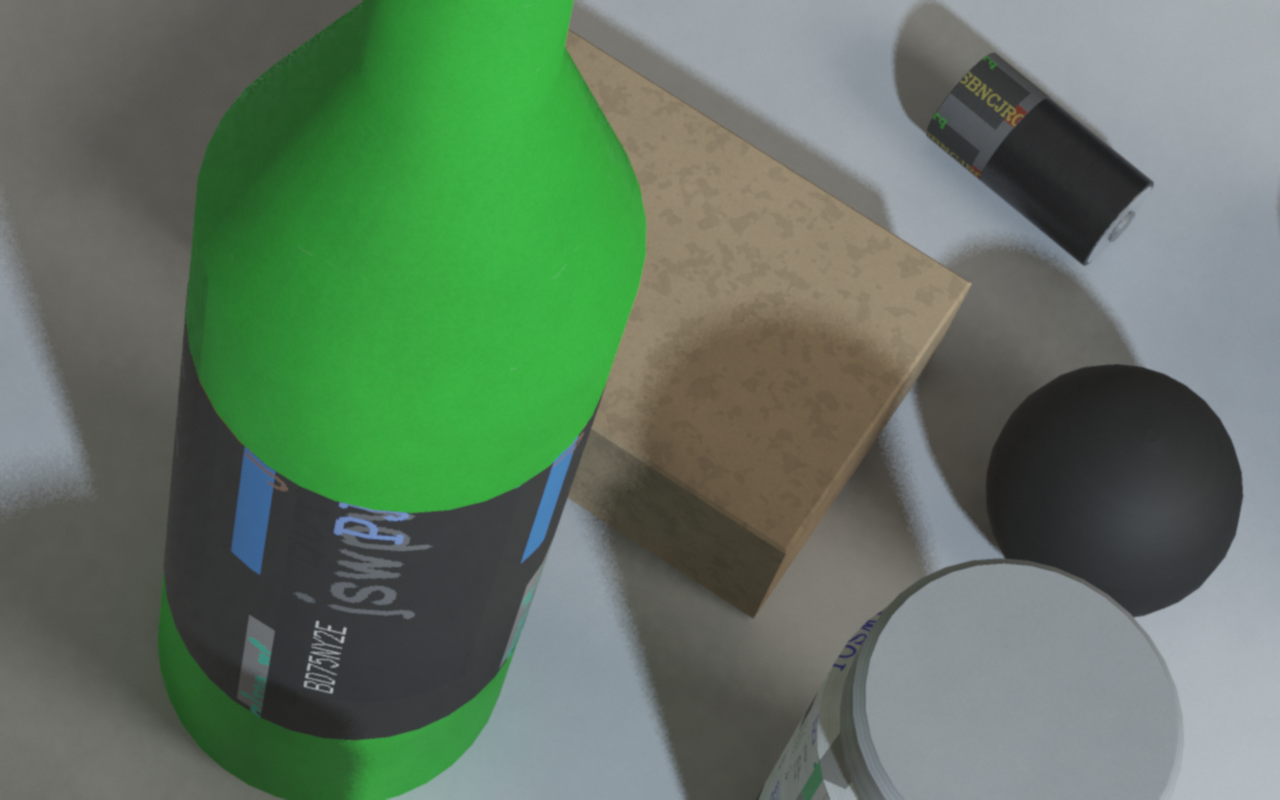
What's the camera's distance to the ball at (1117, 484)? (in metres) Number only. 0.696
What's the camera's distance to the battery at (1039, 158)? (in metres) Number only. 0.766
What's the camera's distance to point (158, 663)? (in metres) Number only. 0.699
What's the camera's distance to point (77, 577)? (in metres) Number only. 0.705
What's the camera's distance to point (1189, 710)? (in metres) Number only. 0.734
